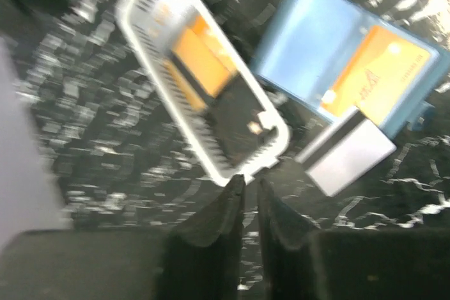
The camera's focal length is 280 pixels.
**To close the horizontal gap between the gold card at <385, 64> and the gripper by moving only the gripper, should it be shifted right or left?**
Right.

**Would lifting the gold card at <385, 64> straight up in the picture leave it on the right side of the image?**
Yes.

